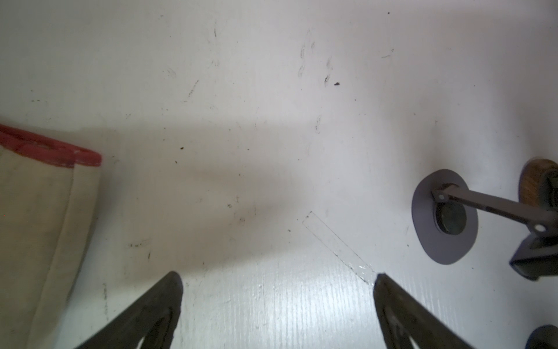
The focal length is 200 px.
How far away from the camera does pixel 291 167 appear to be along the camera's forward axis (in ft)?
0.510

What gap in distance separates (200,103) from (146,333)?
125mm

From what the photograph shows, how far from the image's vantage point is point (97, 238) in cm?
11.9

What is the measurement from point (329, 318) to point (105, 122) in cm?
20.5

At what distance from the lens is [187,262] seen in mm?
130

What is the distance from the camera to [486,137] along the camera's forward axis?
220 mm

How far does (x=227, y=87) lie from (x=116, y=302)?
151 millimetres

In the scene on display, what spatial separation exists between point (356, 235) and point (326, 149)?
0.073 meters

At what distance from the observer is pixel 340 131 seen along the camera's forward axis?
17.0 centimetres

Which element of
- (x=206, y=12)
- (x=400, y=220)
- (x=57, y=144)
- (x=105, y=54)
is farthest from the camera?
(x=400, y=220)

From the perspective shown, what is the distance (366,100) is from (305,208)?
111mm

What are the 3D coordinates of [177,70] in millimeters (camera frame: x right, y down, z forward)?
(-73, -70, 139)

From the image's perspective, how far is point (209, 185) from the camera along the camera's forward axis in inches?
5.45

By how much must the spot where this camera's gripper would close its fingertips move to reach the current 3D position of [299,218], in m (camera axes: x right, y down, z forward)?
(0.017, -0.018, 0.059)

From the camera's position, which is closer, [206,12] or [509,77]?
[206,12]

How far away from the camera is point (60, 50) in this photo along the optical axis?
12.2 cm

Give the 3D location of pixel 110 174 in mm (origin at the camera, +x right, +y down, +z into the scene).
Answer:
(-107, 0, 123)

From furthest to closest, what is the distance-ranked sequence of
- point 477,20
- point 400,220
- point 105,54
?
point 477,20, point 400,220, point 105,54

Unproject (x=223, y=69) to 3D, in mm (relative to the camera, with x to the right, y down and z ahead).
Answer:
(-42, -75, 148)

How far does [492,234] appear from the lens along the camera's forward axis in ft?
0.683

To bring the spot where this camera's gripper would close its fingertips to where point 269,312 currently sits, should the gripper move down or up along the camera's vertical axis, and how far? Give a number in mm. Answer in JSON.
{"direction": "down", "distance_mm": 43}

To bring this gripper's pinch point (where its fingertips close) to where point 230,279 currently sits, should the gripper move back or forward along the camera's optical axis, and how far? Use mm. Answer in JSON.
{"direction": "forward", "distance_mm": 42}

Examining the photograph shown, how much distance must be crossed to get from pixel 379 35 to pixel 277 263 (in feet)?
0.722

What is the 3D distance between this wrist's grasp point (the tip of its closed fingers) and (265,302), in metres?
0.060

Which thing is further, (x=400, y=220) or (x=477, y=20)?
(x=477, y=20)

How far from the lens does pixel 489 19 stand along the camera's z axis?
24.2 cm

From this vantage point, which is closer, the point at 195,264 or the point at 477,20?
the point at 195,264
